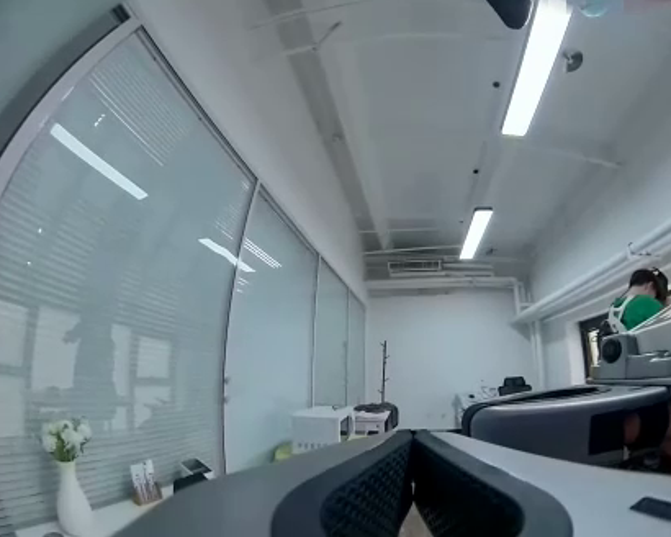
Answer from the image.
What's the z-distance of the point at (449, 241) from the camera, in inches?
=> The point at (449, 241) lies at roughly 151.0 inches from the camera.
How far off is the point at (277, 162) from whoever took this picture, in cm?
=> The point at (277, 162) appears at a camera distance of 186.4 centimetres.
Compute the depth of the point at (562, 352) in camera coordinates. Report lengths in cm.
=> The estimated depth of the point at (562, 352) from the camera is 252.4 centimetres.
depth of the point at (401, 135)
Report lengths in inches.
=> The camera sees the point at (401, 135) at a depth of 94.1 inches.
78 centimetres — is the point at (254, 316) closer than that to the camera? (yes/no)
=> No
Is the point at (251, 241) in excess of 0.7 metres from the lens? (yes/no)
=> Yes
